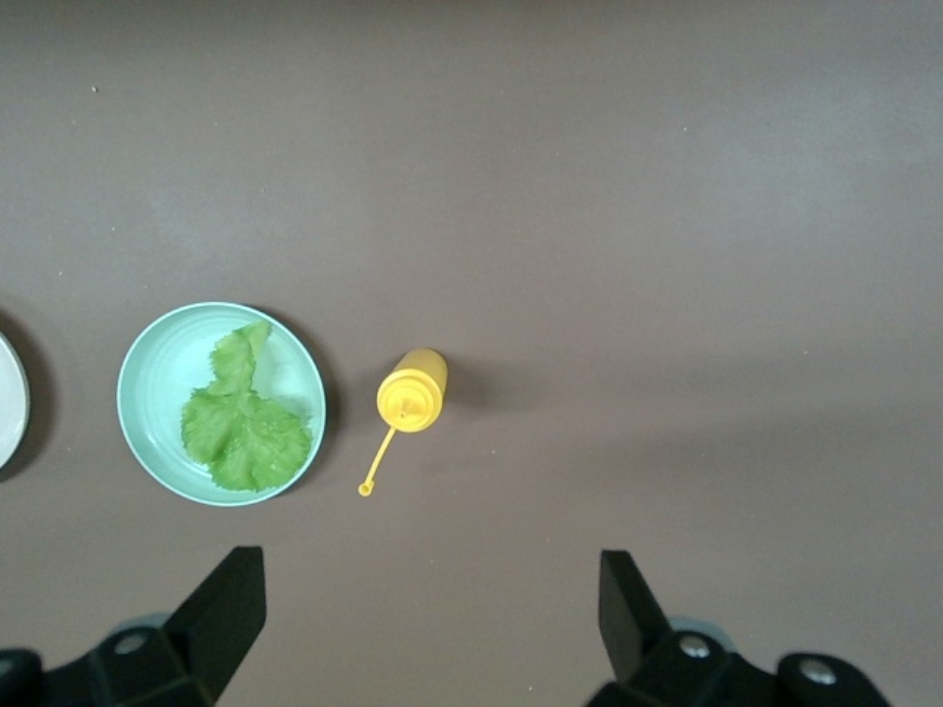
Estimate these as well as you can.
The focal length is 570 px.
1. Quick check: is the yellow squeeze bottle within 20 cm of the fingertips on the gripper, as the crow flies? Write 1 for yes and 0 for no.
0
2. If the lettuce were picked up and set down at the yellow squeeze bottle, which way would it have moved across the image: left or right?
Right.
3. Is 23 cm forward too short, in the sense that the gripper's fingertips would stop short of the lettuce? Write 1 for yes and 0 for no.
1
